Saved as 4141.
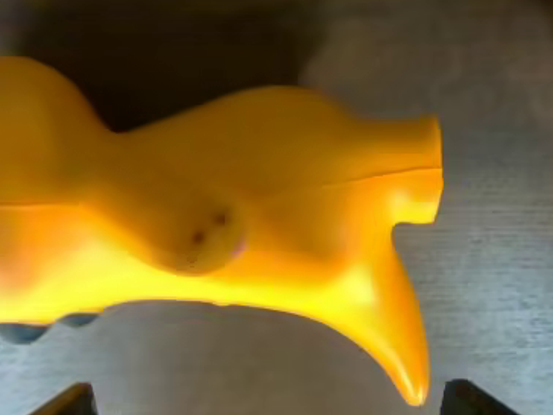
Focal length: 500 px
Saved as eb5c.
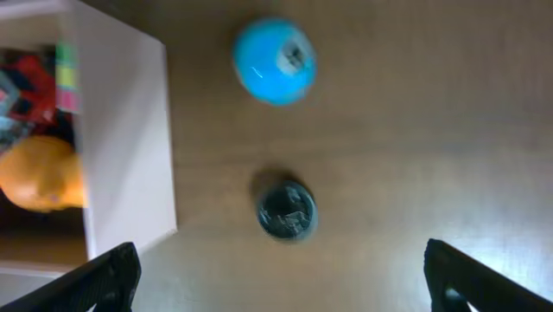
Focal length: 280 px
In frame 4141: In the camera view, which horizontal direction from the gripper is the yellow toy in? left
